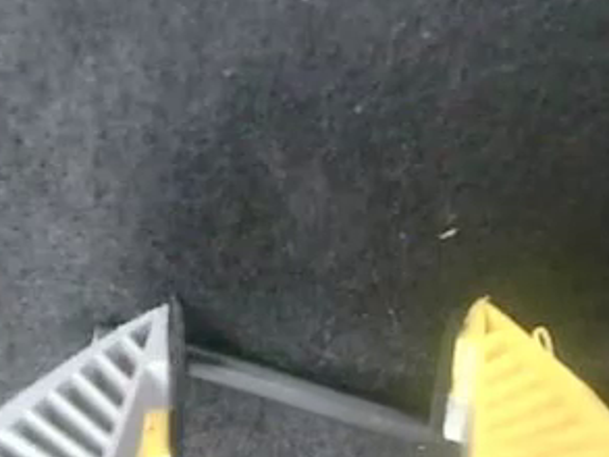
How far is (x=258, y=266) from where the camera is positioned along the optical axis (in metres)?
0.125

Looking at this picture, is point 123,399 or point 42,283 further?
point 42,283

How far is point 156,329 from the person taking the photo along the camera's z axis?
0.115 m

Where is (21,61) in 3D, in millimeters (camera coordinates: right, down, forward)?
(-35, -20, 115)

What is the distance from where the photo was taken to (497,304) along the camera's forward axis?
0.128 metres

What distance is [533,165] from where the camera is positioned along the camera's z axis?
0.119 meters

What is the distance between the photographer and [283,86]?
0.378 ft

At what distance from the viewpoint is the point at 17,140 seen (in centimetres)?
11.9

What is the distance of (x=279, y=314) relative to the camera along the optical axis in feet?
0.421

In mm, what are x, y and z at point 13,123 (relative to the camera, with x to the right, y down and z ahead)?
(-37, -13, 118)

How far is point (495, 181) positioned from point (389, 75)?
20 millimetres

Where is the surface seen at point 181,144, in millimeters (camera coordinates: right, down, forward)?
(-15, -11, 119)

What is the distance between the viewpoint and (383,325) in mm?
129

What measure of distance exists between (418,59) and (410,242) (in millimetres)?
24

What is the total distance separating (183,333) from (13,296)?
2.4 centimetres

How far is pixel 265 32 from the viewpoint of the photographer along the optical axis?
11.3 cm

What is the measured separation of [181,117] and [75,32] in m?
0.016

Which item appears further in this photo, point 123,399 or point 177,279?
point 177,279

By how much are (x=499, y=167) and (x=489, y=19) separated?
0.062 feet

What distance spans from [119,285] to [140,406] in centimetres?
2.6
